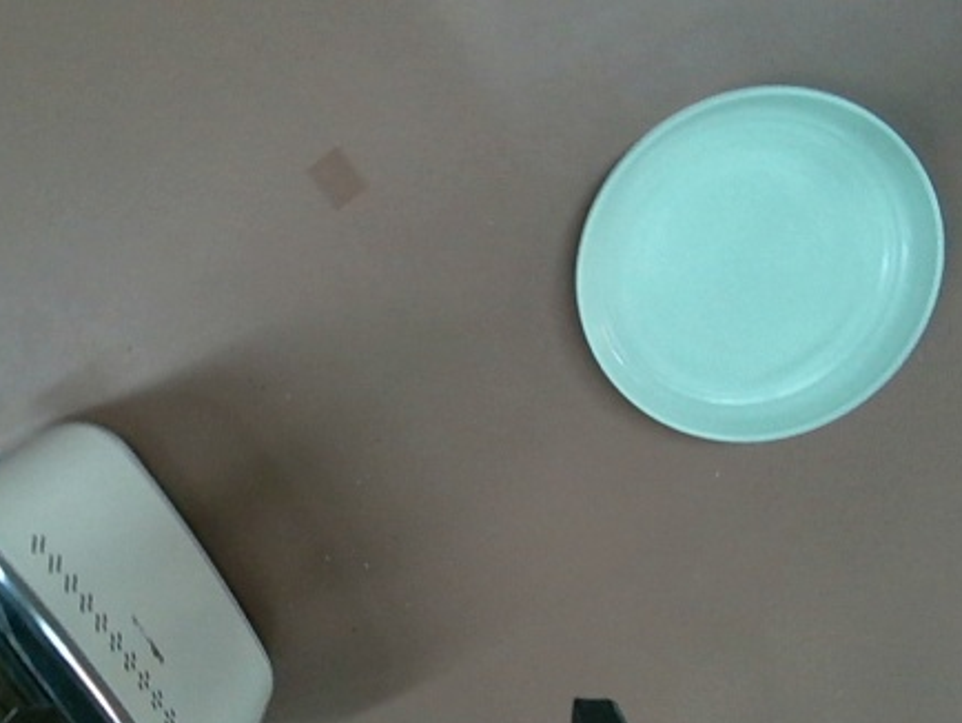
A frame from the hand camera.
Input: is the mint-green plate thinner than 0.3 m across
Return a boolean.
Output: true
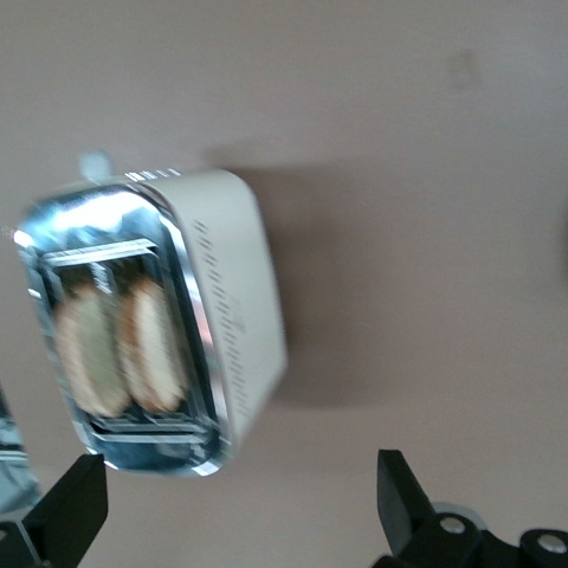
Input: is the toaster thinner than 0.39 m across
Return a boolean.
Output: true
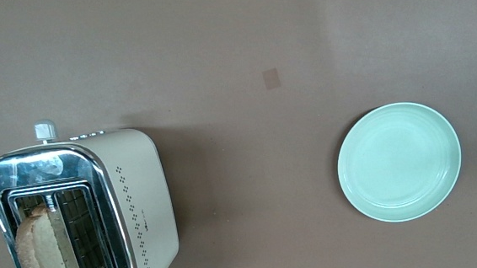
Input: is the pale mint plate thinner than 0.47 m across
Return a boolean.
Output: true
